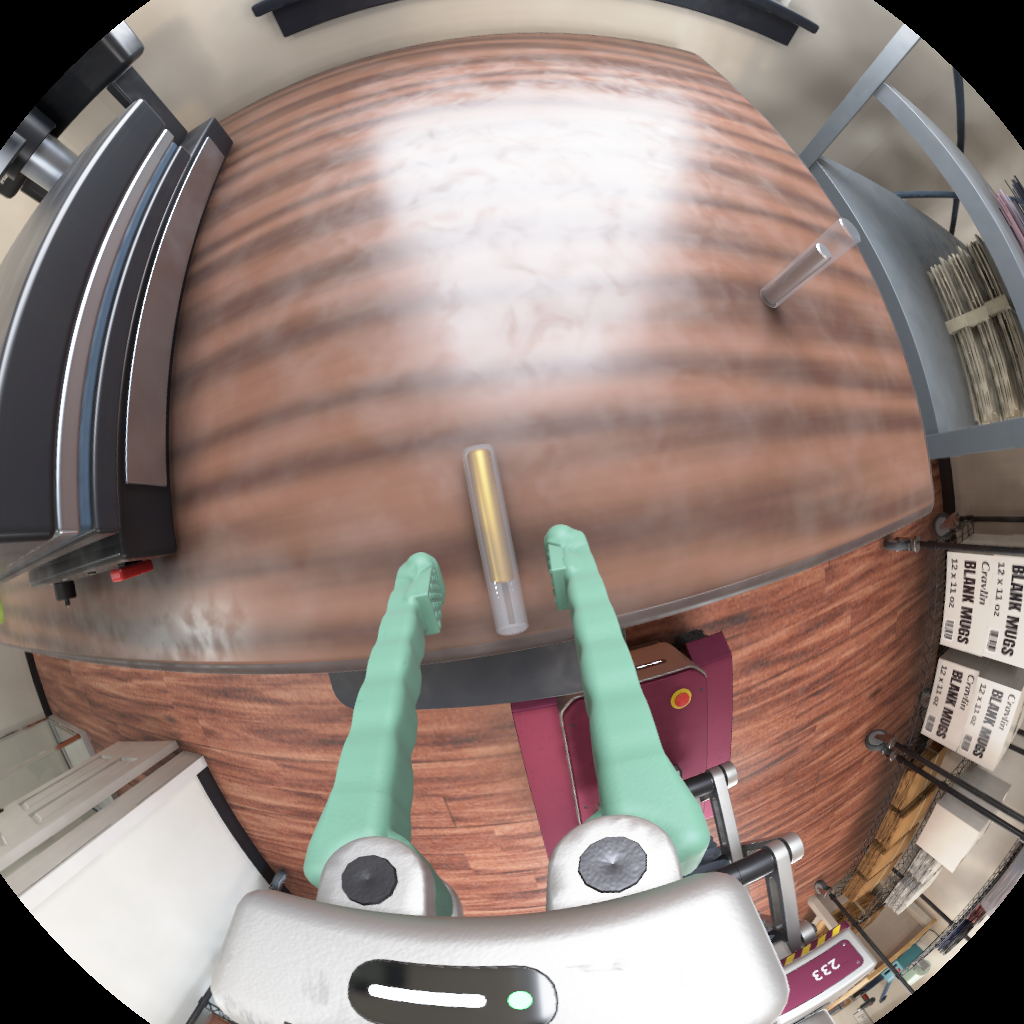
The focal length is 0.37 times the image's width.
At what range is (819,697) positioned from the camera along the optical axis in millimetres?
927

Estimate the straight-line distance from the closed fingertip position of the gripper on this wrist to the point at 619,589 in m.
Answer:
0.080

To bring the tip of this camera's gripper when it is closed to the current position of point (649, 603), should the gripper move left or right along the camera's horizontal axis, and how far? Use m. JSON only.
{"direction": "right", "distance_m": 0.089}

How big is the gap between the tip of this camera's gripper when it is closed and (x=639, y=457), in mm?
105

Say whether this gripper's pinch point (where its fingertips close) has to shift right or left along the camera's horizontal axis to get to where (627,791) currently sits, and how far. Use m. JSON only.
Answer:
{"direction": "right", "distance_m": 0.027}

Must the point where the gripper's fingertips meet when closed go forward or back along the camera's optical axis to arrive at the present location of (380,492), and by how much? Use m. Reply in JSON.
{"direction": "forward", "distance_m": 0.035}

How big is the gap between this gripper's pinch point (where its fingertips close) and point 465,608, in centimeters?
4.9

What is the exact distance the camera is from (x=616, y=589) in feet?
0.677

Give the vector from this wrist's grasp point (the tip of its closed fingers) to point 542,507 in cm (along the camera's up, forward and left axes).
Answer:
(2.7, 3.5, -2.5)

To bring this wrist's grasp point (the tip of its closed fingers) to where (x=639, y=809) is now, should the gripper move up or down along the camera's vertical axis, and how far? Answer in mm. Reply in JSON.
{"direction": "down", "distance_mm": 21}

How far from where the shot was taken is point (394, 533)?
0.207 m

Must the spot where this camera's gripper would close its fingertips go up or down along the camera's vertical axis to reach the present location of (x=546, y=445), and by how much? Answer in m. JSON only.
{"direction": "up", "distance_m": 0.062}

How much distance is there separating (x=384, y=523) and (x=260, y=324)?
0.589 feet

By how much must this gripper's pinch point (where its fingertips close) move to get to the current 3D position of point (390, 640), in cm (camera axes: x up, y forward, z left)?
(-1.5, -6.2, 2.9)

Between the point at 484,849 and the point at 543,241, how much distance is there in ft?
4.991

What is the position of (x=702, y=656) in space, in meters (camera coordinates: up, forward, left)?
(-0.331, 0.747, -0.436)

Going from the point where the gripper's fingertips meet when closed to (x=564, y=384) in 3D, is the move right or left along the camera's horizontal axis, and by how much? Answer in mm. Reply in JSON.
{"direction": "right", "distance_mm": 39}

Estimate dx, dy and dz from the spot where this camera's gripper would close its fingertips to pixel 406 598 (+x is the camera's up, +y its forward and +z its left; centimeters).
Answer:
(-0.7, -3.7, 3.1)

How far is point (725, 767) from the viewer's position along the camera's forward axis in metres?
0.492

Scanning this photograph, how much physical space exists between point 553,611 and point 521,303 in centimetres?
18.4
